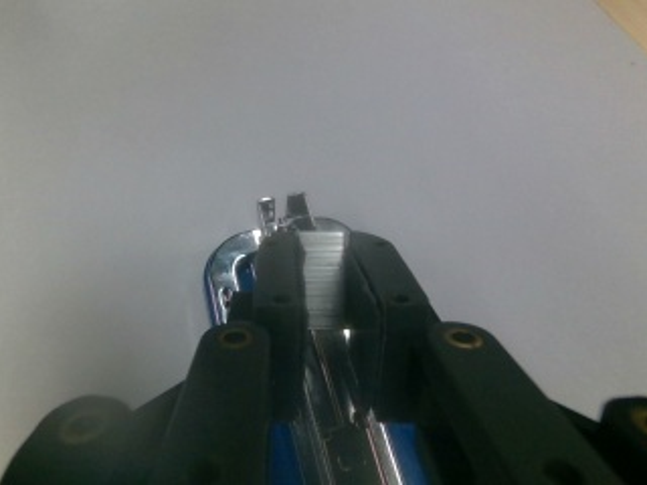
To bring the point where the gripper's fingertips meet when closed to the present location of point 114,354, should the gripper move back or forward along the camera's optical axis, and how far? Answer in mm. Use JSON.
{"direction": "forward", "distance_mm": 30}

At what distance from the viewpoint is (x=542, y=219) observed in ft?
0.598

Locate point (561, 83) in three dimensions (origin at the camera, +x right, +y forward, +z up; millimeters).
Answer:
(112, 219, 75)

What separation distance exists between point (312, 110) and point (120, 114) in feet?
0.285

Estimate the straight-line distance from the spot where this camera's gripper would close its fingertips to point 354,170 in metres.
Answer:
0.083

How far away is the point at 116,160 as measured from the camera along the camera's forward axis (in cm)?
17.8

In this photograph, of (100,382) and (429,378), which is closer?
(429,378)

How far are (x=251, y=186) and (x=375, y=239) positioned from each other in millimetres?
91

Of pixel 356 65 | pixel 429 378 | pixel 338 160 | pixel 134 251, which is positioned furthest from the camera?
pixel 356 65

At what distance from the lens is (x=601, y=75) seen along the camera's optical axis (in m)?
0.223

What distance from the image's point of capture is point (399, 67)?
21.6cm

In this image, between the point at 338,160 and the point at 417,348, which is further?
the point at 338,160

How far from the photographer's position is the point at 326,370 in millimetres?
95

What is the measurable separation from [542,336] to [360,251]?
100 millimetres

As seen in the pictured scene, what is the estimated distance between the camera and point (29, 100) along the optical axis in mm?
190

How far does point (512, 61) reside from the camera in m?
0.224

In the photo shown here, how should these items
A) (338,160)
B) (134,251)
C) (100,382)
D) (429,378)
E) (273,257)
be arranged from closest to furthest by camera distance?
(429,378), (273,257), (100,382), (134,251), (338,160)

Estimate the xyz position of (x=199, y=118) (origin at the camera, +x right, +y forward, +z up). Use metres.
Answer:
(-0.056, 0.192, 0.056)

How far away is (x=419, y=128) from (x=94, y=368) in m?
0.162

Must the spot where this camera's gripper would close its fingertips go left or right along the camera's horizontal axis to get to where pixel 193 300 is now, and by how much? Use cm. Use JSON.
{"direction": "left", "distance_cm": 4.5}

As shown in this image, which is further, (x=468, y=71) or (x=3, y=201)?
(x=468, y=71)

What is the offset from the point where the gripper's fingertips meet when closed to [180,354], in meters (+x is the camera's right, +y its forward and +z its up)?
(-0.046, 0.032, -0.032)

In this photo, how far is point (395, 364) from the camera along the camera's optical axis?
0.249 ft

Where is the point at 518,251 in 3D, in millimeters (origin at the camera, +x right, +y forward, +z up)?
(74, 175, -3)

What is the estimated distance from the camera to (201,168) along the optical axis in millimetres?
180

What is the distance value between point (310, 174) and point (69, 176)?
3.94 inches
